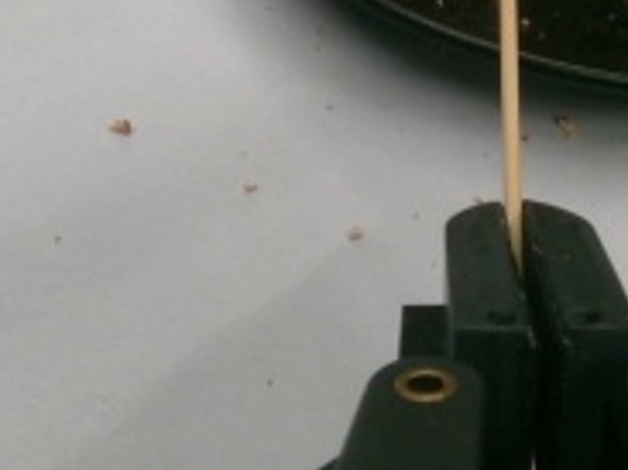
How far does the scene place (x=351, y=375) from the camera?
0.132 metres

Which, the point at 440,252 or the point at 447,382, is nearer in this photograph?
the point at 447,382

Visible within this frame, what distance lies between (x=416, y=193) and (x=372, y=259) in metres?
0.019

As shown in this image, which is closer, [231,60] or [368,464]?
[368,464]

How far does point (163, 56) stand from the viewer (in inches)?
7.08

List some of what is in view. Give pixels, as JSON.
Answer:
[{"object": "thin wooden skewer", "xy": [506, 18]}]

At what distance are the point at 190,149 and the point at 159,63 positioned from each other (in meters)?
0.028

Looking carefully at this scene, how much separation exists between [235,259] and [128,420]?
35mm

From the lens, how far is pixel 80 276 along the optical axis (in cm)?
14.6

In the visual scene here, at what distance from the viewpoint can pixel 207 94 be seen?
6.78 inches

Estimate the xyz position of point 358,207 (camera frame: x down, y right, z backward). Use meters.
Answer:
(-0.006, 0.010, -0.153)

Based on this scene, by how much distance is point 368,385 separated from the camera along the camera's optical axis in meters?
0.071

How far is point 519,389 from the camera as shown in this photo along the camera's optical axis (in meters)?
0.075

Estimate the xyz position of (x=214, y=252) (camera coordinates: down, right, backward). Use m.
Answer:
(0.003, -0.018, -0.148)

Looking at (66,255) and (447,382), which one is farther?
(66,255)

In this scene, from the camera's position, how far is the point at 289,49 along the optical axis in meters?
0.180

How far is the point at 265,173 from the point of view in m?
0.159

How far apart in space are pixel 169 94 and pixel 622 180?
102 millimetres
